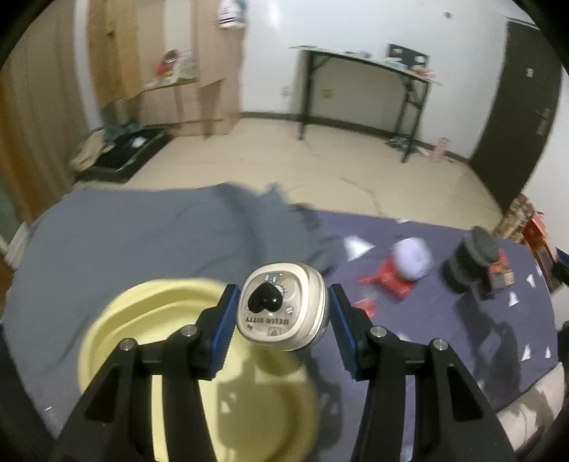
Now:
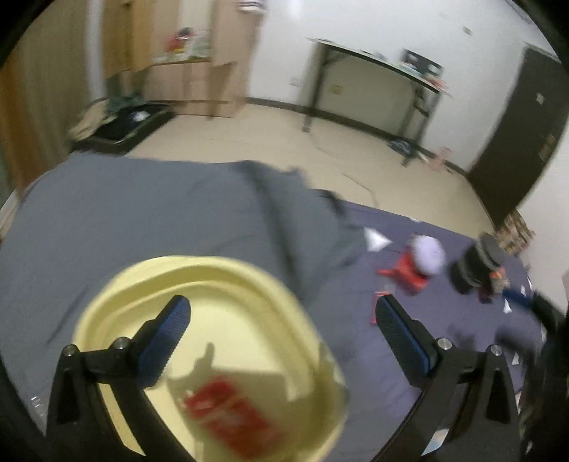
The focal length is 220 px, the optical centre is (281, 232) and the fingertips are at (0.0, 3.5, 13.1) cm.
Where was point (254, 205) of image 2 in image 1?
[231, 226]
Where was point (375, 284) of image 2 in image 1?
[355, 294]
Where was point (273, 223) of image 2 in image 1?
[249, 242]
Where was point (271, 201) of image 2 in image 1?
[247, 221]
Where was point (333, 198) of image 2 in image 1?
[306, 211]
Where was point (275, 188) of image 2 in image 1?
[250, 208]
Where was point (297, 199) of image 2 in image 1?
[269, 217]
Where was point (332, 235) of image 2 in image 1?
[304, 249]
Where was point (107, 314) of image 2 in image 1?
[104, 336]
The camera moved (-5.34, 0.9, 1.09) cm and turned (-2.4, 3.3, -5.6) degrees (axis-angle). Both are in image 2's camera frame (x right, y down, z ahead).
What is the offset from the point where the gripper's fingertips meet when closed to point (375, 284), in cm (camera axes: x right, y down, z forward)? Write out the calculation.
In image 1: (355, 294)
Lens distortion: too large to triangulate
Depth ≈ 27.8 cm
Right of the camera ≈ 13.0 cm
Down from the camera ≈ 7.2 cm
Offset = (right, down, depth) − fingertips = (13.0, 7.2, 27.8) − (0.0, 3.5, 13.1) = (13.0, 3.7, 14.7) cm
Is that point where the fingertips would close? no
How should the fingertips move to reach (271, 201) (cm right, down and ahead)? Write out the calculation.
In image 1: (247, 221)
Lens distortion: small
With the camera's turn undone = (247, 221) rotated by (2.4, -3.3, 5.6) degrees = (235, 208)
Shift in x = 235 − 271 = -36 px
Pixels from centre = 235 − 281 = -46 px
Depth = (focal length × move right − pixels from centre × move ahead) ÷ shift = (220 × (-5.34) − (-46) × 1.09) ÷ (-36) = (-1174.8 − (-50.14)) ÷ (-36) = -1124.66 ÷ (-36) = 31.2 cm
Right of the camera = (x − centre x) × depth ÷ focal length = (271 − 281) × 31.2 ÷ 220 = -1.4 cm
Down from the camera = (y − centre y) × depth ÷ focal length = (201 − 232) × 31.2 ÷ 220 = -4.4 cm
Offset = (right, down, depth) − fingertips = (-1.4, -4.4, 31.2) − (0.0, 3.5, 13.1) = (-1.4, -7.9, 18.1) cm
Is that point where the fingertips would close? no
